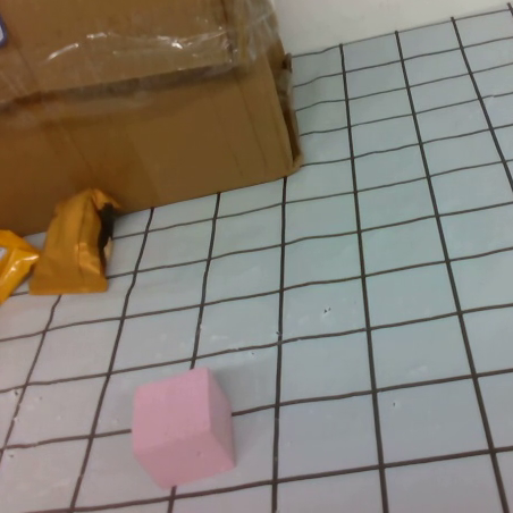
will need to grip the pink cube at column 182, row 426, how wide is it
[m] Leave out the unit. 0.052
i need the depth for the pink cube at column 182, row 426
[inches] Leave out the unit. 12.7
